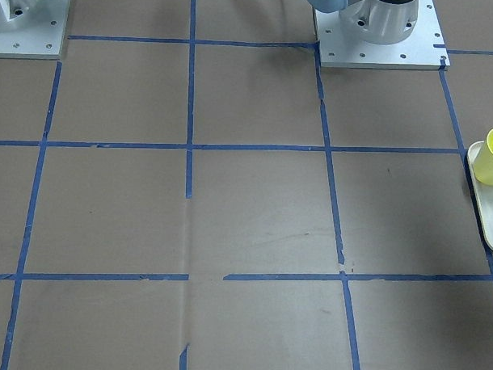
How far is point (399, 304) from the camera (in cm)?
85.0
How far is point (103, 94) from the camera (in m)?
1.024
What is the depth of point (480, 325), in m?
0.835
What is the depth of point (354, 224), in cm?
91.2
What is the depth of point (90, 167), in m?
0.942
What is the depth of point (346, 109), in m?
1.032
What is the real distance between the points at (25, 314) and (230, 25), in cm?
66.4
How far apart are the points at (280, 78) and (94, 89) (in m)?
0.341
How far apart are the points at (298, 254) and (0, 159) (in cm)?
51.9
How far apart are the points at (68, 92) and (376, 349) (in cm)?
68.2
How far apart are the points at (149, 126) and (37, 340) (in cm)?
40.0
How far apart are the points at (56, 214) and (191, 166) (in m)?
0.230
